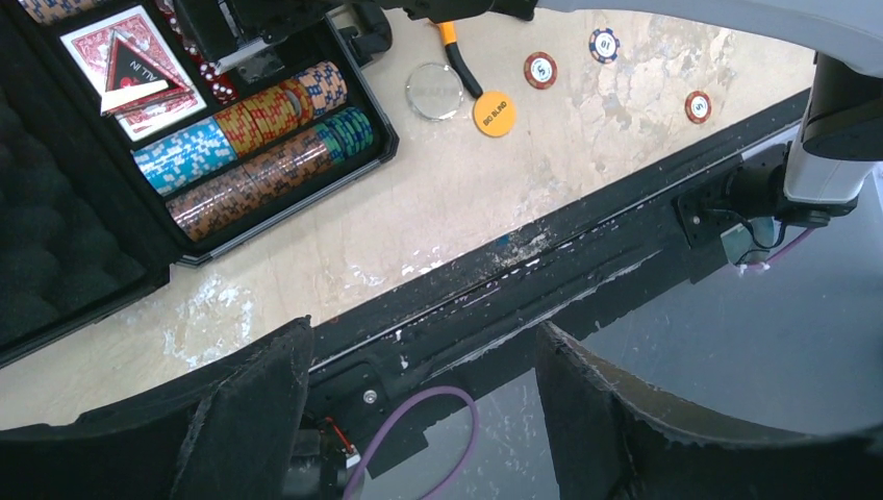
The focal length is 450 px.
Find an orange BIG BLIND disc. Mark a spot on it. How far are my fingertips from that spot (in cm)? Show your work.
Where the fingertips would meet: at (424, 327), depth ≈ 14.8 cm
Orange BIG BLIND disc: at (495, 113), depth ≈ 47.9 cm
Forward = object depth − fingertip depth = 47.9 − 14.8 = 33.1 cm
Right of the fingertips ≈ 5.8 cm
Down from the fingertips ≈ -17.5 cm
Distance = √(forward² + right² + down²) = √(33.1² + 5.8² + (-17.5)²) = 37.9 cm
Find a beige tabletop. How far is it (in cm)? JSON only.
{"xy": [469, 209], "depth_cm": 48.0}
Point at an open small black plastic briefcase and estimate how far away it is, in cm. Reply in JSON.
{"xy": [53, 250], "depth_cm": 28.5}
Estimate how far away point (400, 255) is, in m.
0.46
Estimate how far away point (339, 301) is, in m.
0.45
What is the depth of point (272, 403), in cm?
10.9
